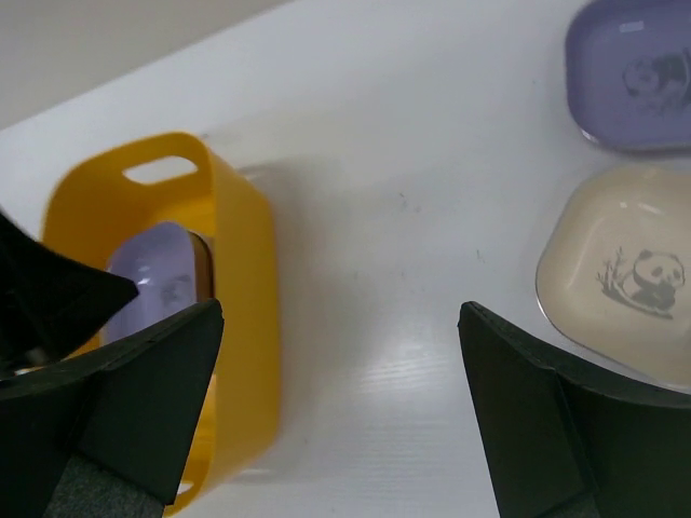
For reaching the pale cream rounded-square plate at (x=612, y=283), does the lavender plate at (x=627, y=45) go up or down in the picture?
down
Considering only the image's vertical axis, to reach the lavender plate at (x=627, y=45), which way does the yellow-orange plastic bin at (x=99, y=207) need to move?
up
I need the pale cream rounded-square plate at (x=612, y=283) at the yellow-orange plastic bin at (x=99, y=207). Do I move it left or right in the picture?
left
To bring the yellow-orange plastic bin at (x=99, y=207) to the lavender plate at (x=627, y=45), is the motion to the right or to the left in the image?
right
